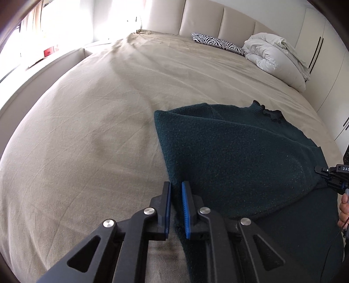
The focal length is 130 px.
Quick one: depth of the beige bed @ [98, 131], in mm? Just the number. 153
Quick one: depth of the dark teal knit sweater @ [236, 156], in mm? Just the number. 149
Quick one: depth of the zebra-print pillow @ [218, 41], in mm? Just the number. 995
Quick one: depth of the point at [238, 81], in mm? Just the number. 376
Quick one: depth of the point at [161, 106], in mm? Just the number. 204
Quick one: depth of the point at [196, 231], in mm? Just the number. 64
